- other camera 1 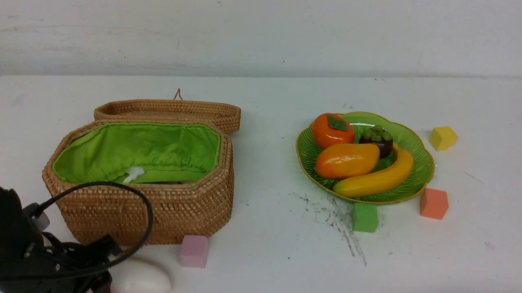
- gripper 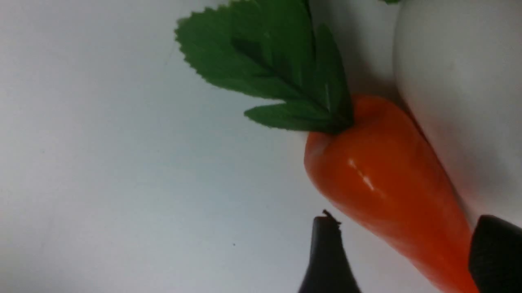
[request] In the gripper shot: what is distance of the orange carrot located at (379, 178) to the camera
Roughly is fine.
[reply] 5 in
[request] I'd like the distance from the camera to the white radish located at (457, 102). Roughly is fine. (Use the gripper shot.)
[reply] 5 in
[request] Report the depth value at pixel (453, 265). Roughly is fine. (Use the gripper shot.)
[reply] 6 in
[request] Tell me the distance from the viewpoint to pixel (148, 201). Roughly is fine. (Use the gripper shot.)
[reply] 6 in
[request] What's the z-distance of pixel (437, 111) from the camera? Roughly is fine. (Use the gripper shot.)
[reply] 5 in
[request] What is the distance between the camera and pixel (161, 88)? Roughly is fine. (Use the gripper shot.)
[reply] 6 in
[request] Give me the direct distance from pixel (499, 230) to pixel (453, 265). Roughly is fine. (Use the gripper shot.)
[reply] 2 in
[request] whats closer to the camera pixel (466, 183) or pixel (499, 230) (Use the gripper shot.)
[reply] pixel (499, 230)
